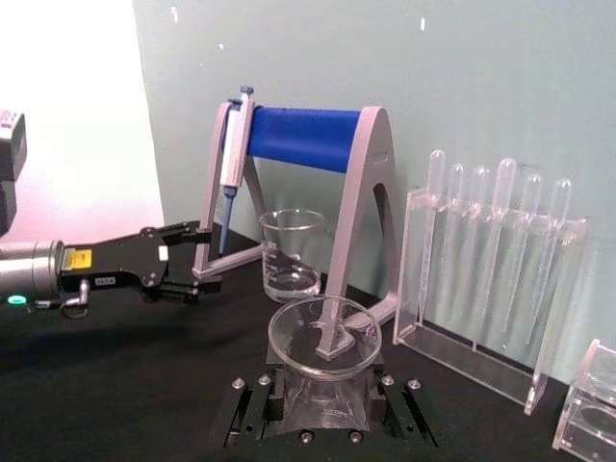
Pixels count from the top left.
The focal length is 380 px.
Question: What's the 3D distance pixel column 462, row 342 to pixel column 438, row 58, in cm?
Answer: Around 32.9 centimeters, point to point.

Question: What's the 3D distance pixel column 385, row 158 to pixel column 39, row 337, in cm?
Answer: Around 46.7 centimeters, point to point.

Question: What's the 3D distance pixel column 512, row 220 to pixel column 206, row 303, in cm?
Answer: Around 39.8 centimeters, point to point.

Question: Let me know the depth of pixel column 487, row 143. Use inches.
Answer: Its depth is about 15.5 inches.

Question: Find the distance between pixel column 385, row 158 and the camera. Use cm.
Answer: Roughly 40.7 centimeters from the viewpoint.

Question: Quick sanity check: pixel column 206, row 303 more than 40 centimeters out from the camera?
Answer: yes

